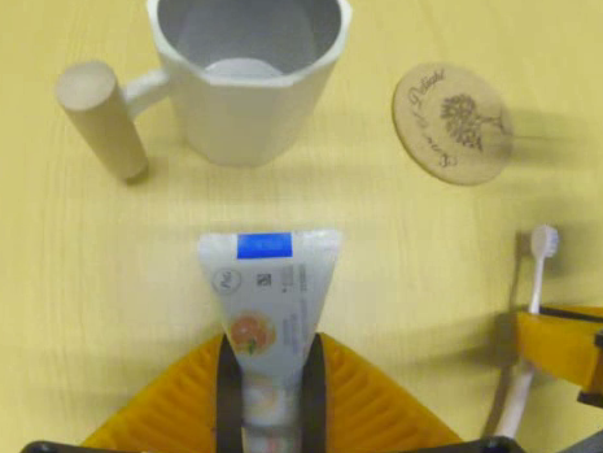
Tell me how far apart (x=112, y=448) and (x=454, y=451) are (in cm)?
8.0

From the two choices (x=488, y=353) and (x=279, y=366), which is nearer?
(x=279, y=366)

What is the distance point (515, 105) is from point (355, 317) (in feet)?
0.712

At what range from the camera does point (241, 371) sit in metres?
0.131

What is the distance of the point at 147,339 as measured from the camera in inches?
8.16

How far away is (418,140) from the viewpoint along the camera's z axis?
25.0cm

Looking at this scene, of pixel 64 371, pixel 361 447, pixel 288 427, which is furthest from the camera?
pixel 64 371

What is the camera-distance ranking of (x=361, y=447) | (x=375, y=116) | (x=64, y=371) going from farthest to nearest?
1. (x=375, y=116)
2. (x=64, y=371)
3. (x=361, y=447)

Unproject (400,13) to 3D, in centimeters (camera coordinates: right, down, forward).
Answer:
(8.2, -18.8, 27.9)

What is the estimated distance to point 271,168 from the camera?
23.6cm

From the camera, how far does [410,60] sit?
10.57 inches

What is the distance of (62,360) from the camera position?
0.195m

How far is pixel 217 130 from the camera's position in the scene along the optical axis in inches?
6.99

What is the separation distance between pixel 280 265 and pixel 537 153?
242 mm

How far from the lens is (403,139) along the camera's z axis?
0.817ft

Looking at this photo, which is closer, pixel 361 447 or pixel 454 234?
pixel 361 447

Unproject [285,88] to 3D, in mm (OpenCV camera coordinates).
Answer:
(-5, -55, 138)

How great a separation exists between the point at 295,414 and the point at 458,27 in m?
0.329

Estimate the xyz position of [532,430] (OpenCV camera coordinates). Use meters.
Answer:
(0.168, 0.174, 0.230)

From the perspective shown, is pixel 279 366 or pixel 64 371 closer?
pixel 279 366

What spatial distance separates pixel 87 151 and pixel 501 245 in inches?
10.70

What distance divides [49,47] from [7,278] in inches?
7.48

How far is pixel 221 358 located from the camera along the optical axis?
0.135 m
